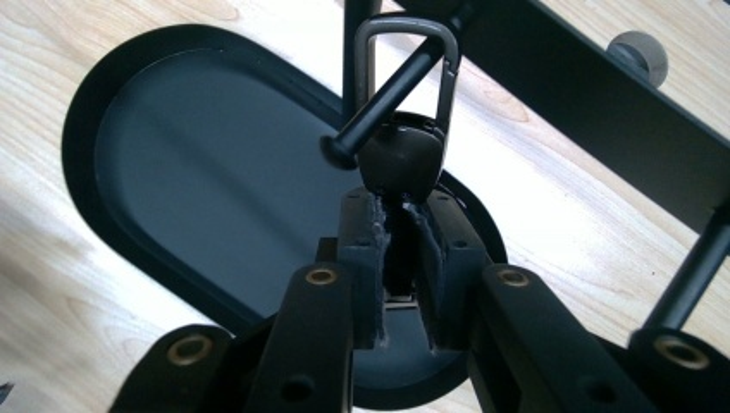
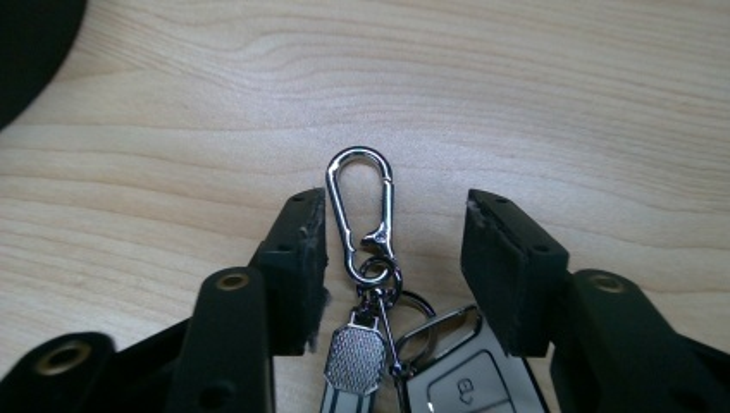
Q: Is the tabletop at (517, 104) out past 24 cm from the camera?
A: Nope
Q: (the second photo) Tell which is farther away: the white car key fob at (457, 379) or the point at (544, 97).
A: point at (544, 97)
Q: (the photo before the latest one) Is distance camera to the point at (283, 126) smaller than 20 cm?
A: Nope
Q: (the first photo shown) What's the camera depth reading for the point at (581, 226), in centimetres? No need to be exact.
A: 27
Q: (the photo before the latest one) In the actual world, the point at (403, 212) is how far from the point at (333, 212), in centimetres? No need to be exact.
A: 16
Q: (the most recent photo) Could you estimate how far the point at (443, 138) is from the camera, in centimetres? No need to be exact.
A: 13
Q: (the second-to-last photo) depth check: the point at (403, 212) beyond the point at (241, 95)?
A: Nope
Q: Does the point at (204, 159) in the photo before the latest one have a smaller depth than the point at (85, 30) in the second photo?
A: Nope
